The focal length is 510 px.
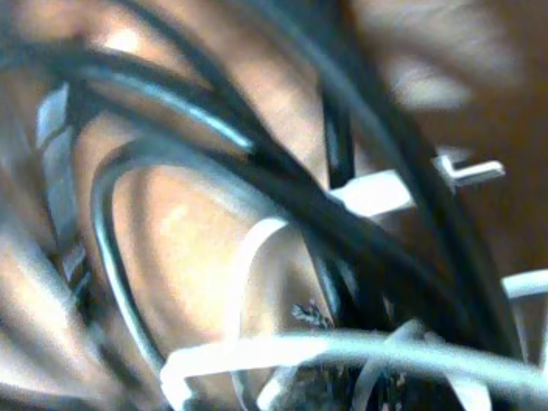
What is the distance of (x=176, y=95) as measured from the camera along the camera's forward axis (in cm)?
11.0

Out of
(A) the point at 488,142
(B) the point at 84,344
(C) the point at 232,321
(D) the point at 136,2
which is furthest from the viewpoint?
(B) the point at 84,344

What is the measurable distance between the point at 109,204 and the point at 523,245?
102 mm

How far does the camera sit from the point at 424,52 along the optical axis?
0.076 meters

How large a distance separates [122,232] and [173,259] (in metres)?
0.017

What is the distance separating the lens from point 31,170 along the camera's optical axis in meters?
0.153

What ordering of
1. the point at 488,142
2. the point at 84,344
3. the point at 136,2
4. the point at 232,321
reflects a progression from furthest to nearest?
the point at 84,344
the point at 232,321
the point at 136,2
the point at 488,142

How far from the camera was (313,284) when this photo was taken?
10.9cm

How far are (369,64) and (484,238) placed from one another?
3.6 centimetres

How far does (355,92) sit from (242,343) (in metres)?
0.074

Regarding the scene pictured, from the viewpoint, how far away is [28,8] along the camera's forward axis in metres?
0.124

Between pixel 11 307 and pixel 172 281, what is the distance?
0.089 m

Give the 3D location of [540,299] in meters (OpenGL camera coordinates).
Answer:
(0.044, -0.016, -0.078)

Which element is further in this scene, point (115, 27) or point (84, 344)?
point (84, 344)

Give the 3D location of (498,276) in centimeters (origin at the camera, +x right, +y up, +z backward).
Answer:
(3.8, -1.2, -8.2)

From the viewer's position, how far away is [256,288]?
0.398ft

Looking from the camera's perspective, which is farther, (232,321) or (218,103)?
(232,321)

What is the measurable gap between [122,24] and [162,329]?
0.266 ft

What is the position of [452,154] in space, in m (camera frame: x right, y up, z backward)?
(0.029, 0.008, -0.080)

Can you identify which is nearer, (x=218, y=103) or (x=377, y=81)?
(x=377, y=81)

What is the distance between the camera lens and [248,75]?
3.85 inches

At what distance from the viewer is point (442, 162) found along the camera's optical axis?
81 mm

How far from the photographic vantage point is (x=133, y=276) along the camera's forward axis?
0.146 m
